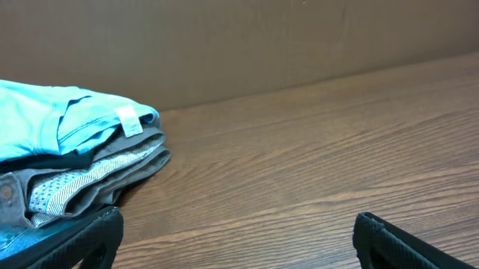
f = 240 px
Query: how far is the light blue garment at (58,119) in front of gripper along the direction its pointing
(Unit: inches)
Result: 8.3
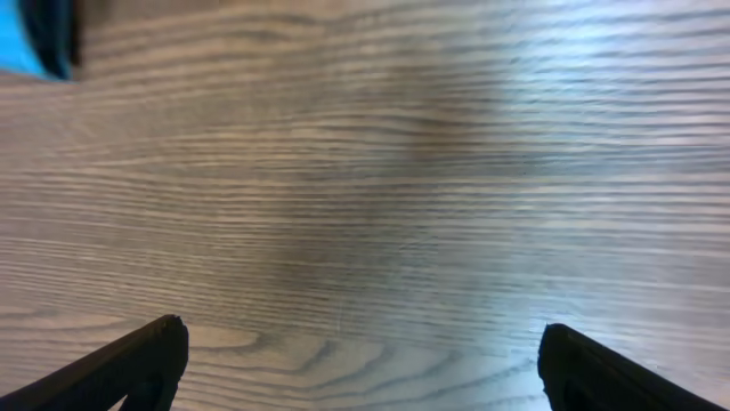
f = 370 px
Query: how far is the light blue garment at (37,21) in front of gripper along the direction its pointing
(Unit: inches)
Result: 4.3
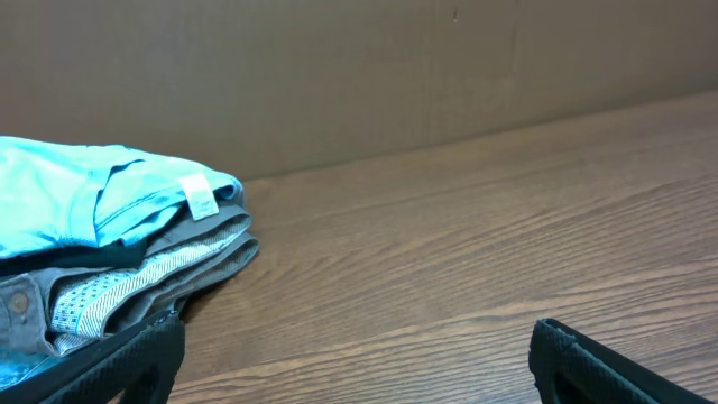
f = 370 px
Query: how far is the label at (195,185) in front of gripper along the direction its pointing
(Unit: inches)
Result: 10.8
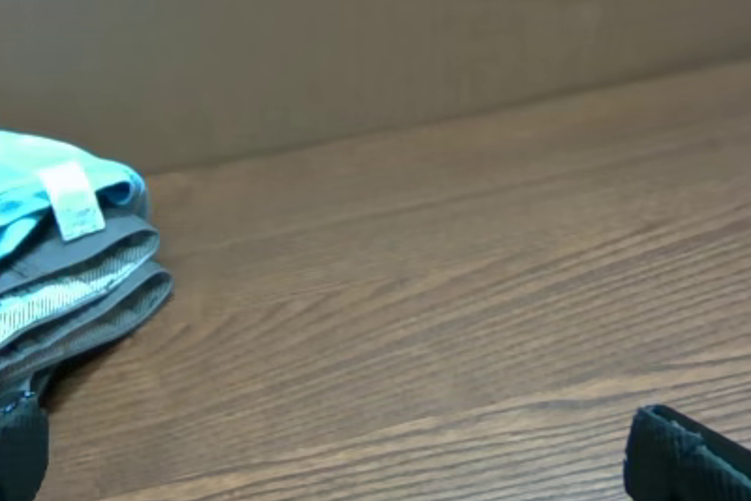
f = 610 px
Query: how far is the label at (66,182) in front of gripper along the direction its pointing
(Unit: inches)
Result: 10.8
